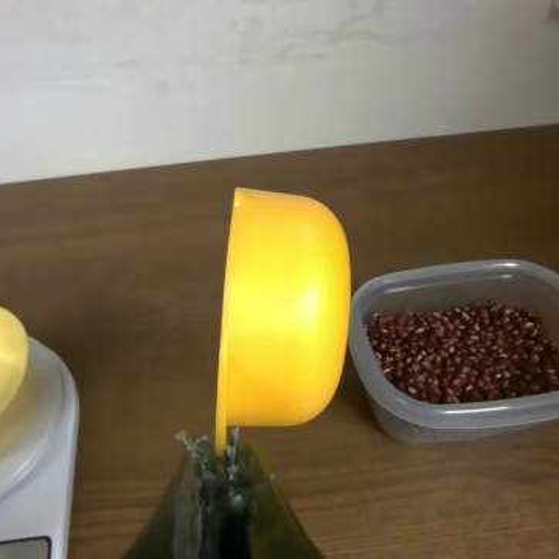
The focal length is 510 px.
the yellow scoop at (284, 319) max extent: 1.8 inches.
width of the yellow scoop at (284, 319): 1.0 inches.
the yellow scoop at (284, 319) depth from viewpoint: 3.7 inches.
